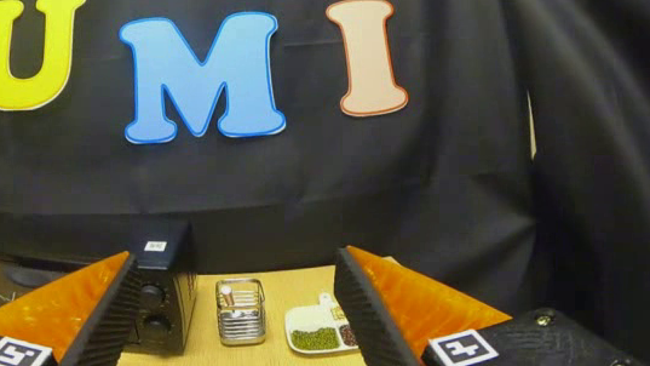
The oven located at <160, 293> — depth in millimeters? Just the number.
469
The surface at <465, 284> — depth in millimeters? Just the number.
921
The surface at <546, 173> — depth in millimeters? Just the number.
854
